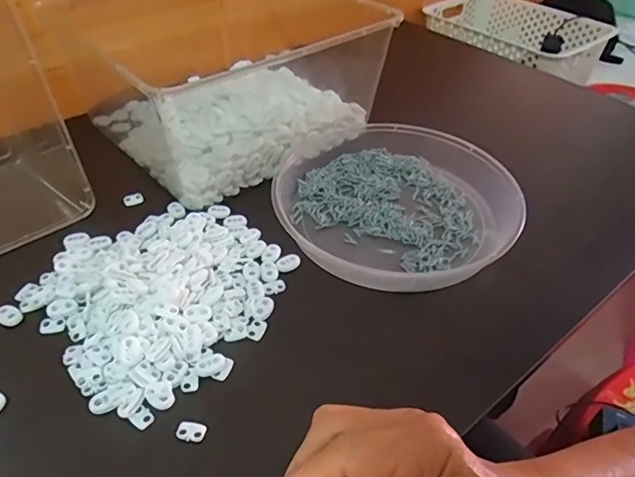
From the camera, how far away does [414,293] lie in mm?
425

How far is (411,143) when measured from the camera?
0.566m

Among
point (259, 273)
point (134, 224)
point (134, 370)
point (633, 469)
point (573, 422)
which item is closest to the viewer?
point (633, 469)

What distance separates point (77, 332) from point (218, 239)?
14.0cm

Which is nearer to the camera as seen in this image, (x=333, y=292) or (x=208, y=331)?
(x=208, y=331)

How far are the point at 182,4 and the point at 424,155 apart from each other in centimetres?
40.8

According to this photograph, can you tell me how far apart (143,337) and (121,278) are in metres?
0.063

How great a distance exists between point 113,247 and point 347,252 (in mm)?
214

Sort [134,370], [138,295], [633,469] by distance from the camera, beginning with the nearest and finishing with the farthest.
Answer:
[633,469] → [134,370] → [138,295]

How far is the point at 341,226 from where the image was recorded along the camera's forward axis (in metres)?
0.487

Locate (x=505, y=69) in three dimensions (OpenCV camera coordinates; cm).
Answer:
(30.9, -27.8, 81.2)

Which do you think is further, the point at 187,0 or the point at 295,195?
the point at 187,0

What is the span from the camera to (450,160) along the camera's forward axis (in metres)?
0.548

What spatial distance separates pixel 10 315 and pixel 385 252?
1.059 ft

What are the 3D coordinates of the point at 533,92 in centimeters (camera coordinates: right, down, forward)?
(34.0, -23.0, 77.2)

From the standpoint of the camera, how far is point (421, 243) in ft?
1.529

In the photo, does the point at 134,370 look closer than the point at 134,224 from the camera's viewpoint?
Yes

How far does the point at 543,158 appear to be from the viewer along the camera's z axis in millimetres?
811

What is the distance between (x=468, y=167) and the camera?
53.2cm

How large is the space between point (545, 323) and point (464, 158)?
8.12 inches

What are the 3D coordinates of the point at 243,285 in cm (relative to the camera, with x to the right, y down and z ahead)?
(-6.3, 4.1, 42.2)

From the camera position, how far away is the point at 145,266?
418 millimetres

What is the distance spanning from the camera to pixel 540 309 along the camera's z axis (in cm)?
40.5
